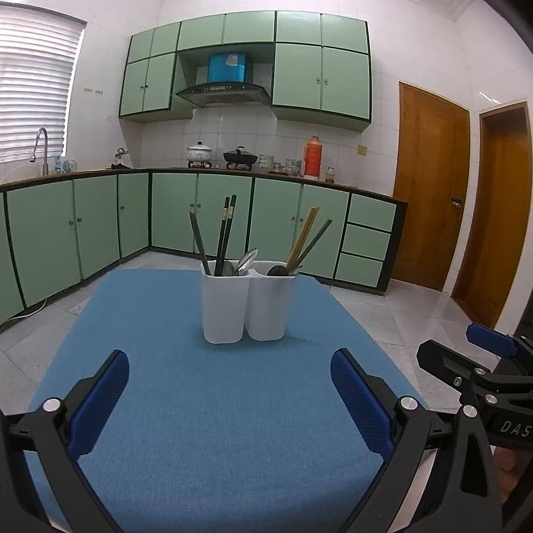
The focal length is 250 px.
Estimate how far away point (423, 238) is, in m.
1.95
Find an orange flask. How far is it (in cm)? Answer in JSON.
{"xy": [312, 149], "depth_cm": 161.1}
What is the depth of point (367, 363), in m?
0.37
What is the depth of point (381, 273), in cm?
172.8
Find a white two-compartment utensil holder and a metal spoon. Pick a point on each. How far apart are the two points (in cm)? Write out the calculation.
White two-compartment utensil holder: pixel (271, 293), depth ≈ 38.3 cm
Metal spoon: pixel (249, 258), depth ≈ 40.5 cm
Offset in the image plane ≈ 6.5 cm
Depth offset = 40.5 - 38.3 = 2.2 cm
Total distance = √(offset in the image plane² + depth offset²) = √(6.5² + 2.2²) = 6.9 cm
